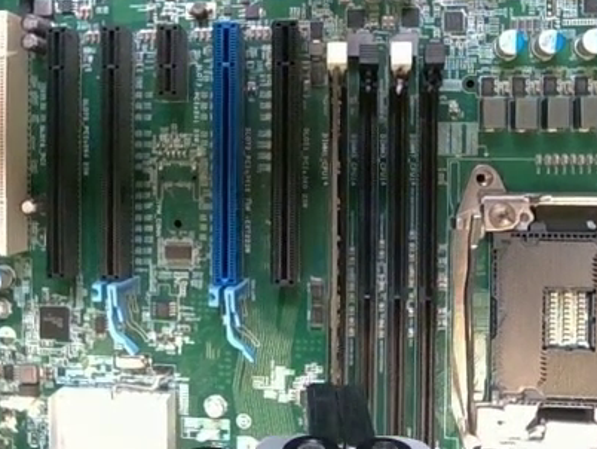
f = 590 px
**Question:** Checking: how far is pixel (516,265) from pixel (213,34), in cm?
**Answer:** approx. 13.0 centimetres

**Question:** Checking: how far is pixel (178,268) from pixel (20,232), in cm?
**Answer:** approx. 5.9 centimetres

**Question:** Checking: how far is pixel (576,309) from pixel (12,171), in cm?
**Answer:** approx. 20.1 centimetres

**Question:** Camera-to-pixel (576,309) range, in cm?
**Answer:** approx. 20.1 centimetres

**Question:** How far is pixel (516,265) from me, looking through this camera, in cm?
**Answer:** approx. 20.1 centimetres

